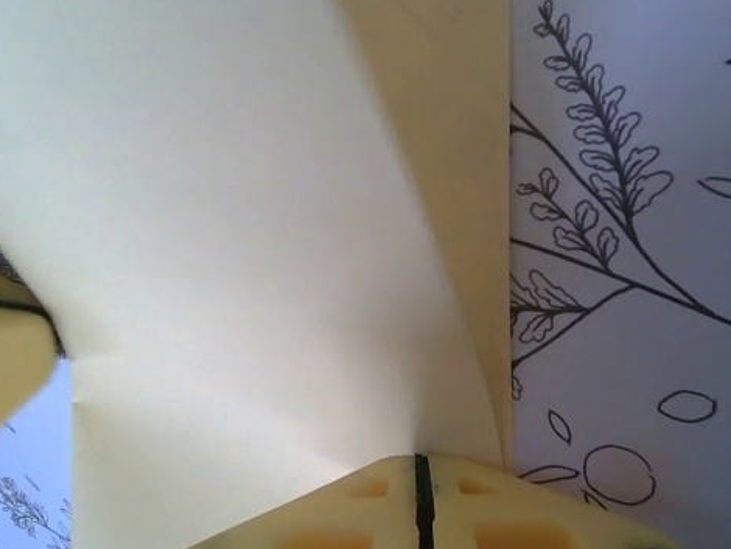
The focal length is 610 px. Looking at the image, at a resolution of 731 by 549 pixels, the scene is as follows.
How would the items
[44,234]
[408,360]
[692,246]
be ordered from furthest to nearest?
1. [44,234]
2. [408,360]
3. [692,246]

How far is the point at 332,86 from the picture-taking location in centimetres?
7.7

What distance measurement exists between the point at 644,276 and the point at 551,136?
1.9 cm

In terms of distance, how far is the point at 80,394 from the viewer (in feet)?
0.455

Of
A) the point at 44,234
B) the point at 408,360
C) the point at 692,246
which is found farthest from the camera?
the point at 44,234

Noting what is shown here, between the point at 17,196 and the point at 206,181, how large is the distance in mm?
55

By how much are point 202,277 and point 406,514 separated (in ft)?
0.171

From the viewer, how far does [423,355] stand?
0.084 meters

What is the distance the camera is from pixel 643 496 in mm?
76

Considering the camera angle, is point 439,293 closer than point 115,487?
Yes

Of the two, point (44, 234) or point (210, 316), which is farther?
point (44, 234)

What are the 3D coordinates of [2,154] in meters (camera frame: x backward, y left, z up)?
(-0.124, 0.071, 0.024)

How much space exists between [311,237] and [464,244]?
2.3 centimetres

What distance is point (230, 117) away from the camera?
0.288ft

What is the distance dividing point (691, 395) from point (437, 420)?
3.4 centimetres

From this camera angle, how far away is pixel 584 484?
80 millimetres

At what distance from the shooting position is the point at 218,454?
0.118 metres

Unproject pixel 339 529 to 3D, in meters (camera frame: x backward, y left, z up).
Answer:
(-0.071, 0.003, -0.029)

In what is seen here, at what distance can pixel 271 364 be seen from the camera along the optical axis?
101 millimetres

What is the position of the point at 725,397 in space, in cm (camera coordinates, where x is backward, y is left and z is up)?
(-6.6, -4.1, -1.4)

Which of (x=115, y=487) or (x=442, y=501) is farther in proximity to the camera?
(x=115, y=487)

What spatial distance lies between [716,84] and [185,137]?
0.072 meters

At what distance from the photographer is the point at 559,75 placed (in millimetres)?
65
